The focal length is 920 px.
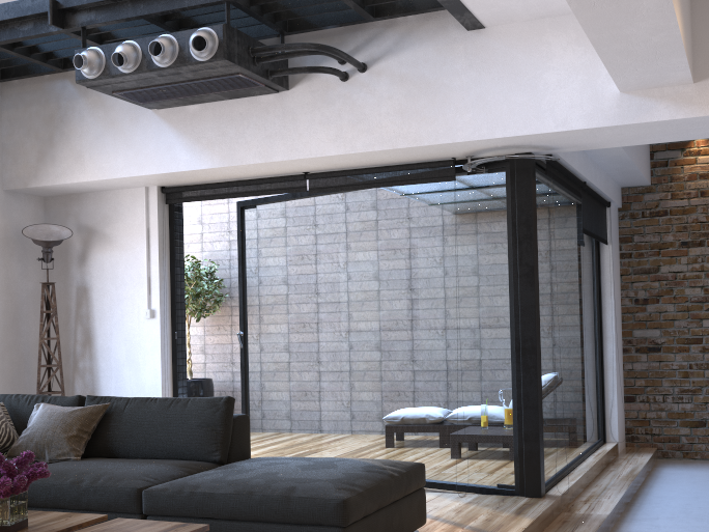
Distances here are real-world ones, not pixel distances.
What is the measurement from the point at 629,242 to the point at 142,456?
198 inches

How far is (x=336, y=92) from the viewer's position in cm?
545

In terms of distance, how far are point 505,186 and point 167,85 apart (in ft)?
6.83

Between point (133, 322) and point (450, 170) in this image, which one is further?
point (133, 322)

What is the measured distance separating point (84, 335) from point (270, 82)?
2.44 metres

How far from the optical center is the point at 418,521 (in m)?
4.46

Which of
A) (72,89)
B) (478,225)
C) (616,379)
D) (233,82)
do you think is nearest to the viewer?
(233,82)

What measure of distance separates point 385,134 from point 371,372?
175cm

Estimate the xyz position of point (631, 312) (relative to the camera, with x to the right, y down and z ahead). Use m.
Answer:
(2.49, 0.42, 8.17)

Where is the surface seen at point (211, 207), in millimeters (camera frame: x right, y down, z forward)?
(-1534, -622, 9989)

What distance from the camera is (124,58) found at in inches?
200

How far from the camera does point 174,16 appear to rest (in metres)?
5.34

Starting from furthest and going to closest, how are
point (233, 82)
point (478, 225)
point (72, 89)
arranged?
point (72, 89), point (478, 225), point (233, 82)

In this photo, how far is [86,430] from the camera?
4975 mm

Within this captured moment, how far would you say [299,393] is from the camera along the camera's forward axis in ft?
21.9

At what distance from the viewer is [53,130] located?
6.29 metres

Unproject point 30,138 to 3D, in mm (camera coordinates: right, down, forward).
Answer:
(-2203, -864, 6363)

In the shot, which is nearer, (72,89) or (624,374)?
(72,89)

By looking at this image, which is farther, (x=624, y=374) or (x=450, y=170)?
(x=624, y=374)

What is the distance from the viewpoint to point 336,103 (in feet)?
17.9

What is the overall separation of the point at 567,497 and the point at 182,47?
3.48 meters

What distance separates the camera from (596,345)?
25.2 ft

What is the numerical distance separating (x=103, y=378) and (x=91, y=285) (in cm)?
66
